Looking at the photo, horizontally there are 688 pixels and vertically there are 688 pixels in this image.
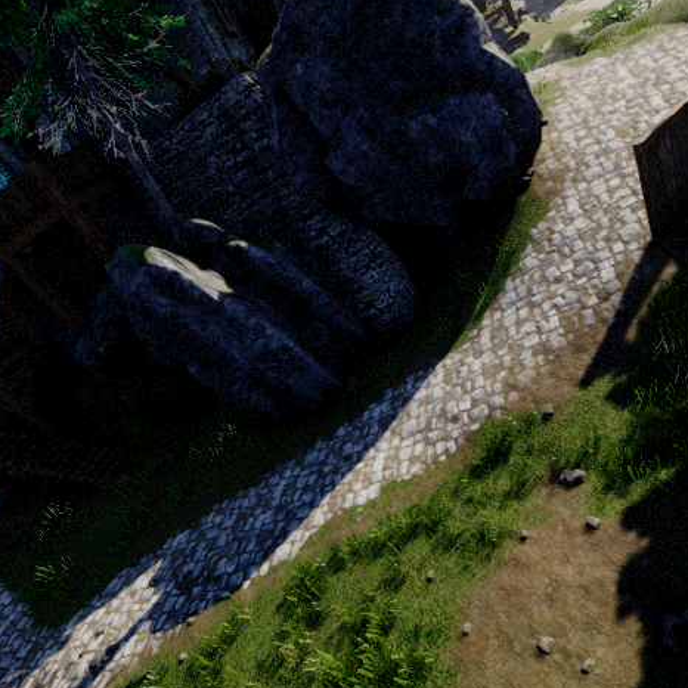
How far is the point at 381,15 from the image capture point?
10898mm

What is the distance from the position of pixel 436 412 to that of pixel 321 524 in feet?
11.5

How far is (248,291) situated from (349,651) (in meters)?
9.44

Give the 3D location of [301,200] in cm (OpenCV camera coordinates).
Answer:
(-121, -408, 1410)

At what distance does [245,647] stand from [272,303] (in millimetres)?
8874

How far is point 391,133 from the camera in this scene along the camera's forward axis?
39.7 ft

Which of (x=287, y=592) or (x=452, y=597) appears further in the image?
(x=287, y=592)

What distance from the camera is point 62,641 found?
426 inches

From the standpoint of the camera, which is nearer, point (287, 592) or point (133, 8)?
point (287, 592)

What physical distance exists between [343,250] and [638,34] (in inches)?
507

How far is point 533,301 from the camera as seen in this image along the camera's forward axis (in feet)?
35.9

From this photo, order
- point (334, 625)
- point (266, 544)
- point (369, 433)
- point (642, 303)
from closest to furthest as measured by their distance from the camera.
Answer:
1. point (334, 625)
2. point (642, 303)
3. point (266, 544)
4. point (369, 433)

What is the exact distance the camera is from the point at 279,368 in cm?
1303

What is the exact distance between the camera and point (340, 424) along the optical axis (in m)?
12.4

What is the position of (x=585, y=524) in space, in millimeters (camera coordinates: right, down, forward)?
(3608, 2716, 6833)

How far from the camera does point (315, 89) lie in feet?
37.3

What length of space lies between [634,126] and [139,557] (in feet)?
56.5

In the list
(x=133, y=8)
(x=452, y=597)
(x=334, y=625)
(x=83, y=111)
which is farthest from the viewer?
(x=83, y=111)

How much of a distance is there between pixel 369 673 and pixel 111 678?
20.1ft

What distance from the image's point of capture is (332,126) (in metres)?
11.9

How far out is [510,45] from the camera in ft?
146

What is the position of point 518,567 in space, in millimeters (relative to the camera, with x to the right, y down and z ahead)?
(2621, 3360, 6783)

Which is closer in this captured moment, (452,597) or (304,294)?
(452,597)
